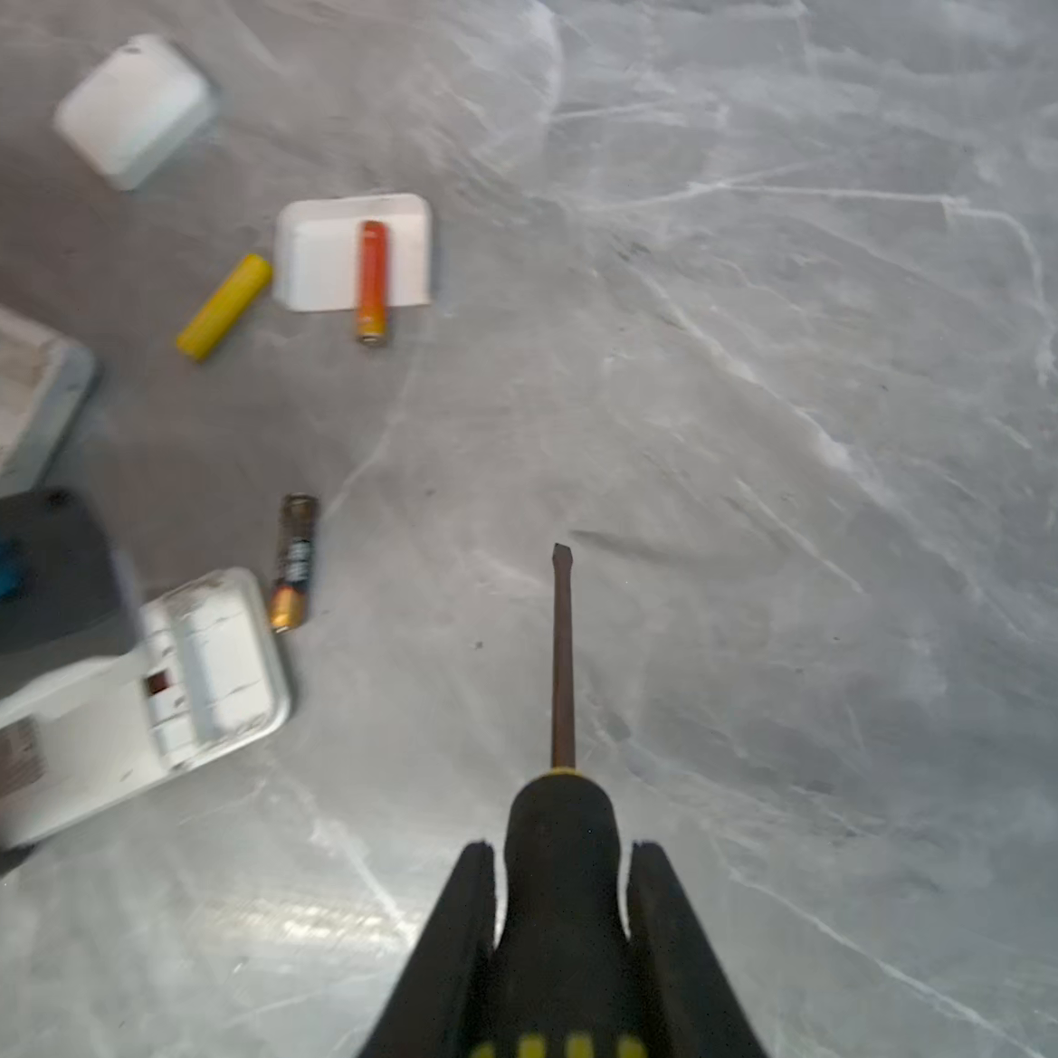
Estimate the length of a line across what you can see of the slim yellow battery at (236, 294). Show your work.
Actual size ≈ 4.4 cm
Opposite edges: (186, 355), (266, 259)
Size in pixels = √((266 − 186)² + (355 − 259)²) = 125 px
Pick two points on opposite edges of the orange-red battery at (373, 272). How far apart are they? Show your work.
Actual size ≈ 4.4 cm
Opposite edges: (371, 342), (375, 220)
Size in pixels = √((375 − 371)² + (342 − 220)²) = 122 px
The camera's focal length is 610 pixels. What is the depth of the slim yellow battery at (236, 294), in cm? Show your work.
Distance from the camera = focal length × actual size ÷ size in pixels = 610 × 4.4 ÷ 125 = 21.5 cm
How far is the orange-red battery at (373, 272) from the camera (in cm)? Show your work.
Distance from the camera = focal length × actual size ÷ size in pixels = 610 × 4.4 ÷ 122 = 22.0 cm
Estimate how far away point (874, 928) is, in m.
0.182
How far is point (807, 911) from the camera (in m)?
0.184
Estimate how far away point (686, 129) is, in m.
0.233
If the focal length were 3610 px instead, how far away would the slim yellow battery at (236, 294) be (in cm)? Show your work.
Distance from the camera = focal length × actual size ÷ size in pixels = 3610 × 4.4 ÷ 125 = 127.1 cm
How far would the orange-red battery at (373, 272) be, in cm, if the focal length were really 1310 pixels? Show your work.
Distance from the camera = focal length × actual size ÷ size in pixels = 1310 × 4.4 ÷ 122 = 47.2 cm
